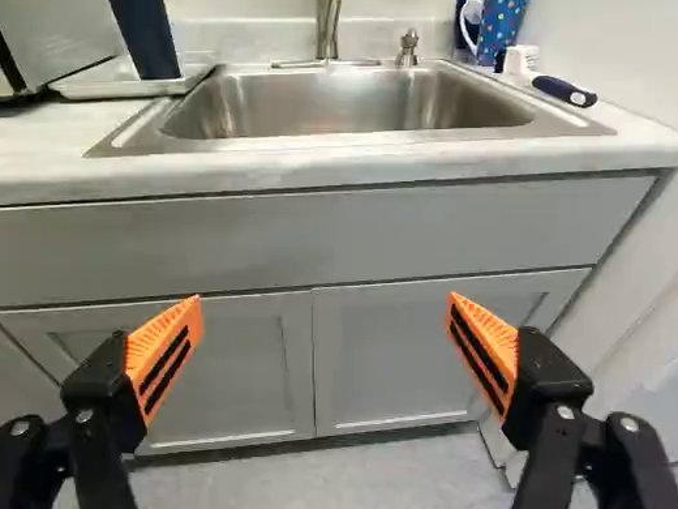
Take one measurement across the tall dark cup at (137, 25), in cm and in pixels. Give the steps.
Real size ≈ 7.7 cm
Edges: (120, 30), (167, 19)
Size in the image = √((167 - 120)² + (30 - 19)²) = 48 px
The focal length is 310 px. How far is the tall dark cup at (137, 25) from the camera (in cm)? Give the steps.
Depth = focal length · real size / size in the image = 310 · 7.7 / 48 = 49.7 cm
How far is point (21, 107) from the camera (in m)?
0.480
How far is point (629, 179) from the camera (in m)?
0.382
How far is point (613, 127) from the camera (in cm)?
39.1
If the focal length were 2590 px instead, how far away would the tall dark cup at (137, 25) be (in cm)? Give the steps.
Depth = focal length · real size / size in the image = 2590 · 7.7 / 48 = 415.5 cm
